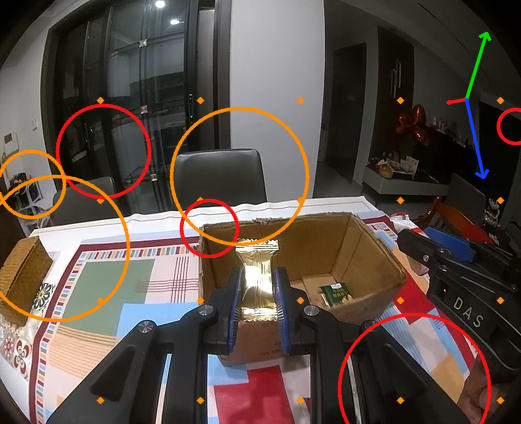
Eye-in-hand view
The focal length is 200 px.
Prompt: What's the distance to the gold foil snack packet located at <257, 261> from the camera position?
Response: 0.125m.

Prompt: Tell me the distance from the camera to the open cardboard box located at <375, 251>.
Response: 0.246m.

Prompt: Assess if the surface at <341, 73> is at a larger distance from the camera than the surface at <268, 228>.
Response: Yep.

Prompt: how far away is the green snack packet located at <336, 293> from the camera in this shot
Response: 0.298m.

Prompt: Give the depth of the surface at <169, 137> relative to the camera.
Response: 1.183m.

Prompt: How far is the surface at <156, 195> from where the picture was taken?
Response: 1.400m.

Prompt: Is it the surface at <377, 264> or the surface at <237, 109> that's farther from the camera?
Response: The surface at <237, 109>.

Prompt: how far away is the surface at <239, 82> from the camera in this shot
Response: 0.961m.

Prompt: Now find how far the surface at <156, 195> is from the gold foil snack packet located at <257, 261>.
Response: 1.517m.

